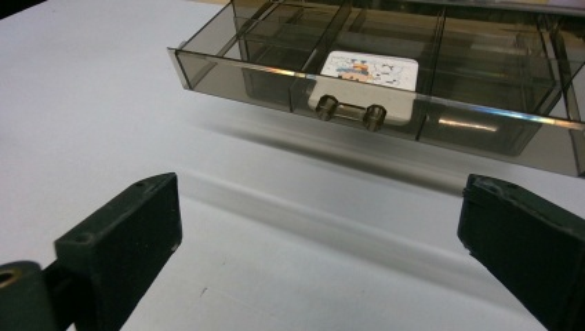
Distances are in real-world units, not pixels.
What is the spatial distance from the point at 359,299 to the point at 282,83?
0.13 metres

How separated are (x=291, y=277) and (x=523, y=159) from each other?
135 millimetres

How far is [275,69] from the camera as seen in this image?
15.8cm

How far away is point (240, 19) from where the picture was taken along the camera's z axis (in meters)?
0.23

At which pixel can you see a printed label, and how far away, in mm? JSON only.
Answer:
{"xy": [371, 68], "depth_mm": 187}

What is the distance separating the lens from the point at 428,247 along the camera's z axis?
0.615ft

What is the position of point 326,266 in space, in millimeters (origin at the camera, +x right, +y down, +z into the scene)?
(21, 62, 182)

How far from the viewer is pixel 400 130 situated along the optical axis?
0.508ft

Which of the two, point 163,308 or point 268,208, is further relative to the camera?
point 268,208

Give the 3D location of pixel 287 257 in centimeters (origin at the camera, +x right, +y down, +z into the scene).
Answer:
(-0.3, 5.8, 18.7)

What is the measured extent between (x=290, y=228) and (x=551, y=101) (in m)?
0.18

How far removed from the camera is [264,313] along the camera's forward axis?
166mm

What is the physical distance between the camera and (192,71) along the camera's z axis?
0.18 meters

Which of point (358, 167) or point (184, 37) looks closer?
point (358, 167)

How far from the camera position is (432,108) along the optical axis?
0.14 metres

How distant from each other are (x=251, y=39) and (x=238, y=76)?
8.2cm

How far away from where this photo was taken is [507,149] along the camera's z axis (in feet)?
0.46

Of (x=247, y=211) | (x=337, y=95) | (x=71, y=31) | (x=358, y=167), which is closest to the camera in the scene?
(x=337, y=95)
